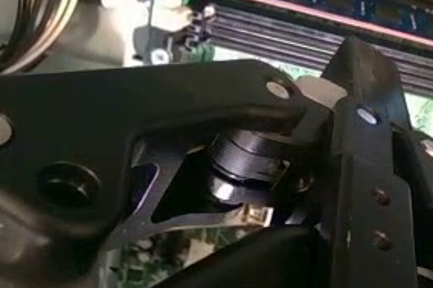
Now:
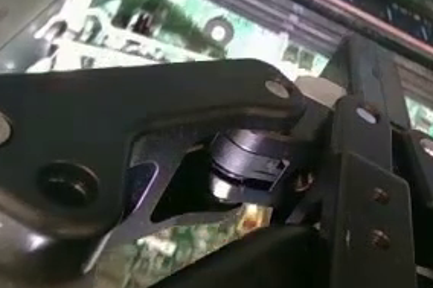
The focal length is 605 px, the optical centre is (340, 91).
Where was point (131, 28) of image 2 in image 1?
hidden
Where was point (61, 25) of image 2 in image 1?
hidden
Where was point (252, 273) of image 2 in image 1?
on the gripper
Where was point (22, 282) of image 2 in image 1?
on the gripper
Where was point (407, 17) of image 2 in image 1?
out of view
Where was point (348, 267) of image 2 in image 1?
on the gripper
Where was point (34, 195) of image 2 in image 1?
on the gripper
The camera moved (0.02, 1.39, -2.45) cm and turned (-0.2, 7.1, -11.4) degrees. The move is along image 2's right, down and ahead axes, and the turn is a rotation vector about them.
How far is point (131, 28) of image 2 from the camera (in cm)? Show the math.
Match in image 1: hidden, so can't triangulate
Estimated depth ~ 23.6 cm
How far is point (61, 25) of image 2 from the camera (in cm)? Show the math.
Match in image 1: hidden, so can't triangulate
Estimated depth ~ 22.2 cm
